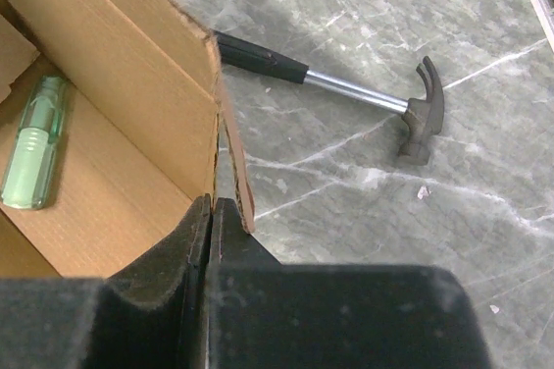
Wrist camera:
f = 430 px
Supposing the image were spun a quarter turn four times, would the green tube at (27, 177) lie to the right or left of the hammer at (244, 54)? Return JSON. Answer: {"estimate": "left"}
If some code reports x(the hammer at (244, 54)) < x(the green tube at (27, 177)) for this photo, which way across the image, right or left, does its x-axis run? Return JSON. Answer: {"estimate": "left"}
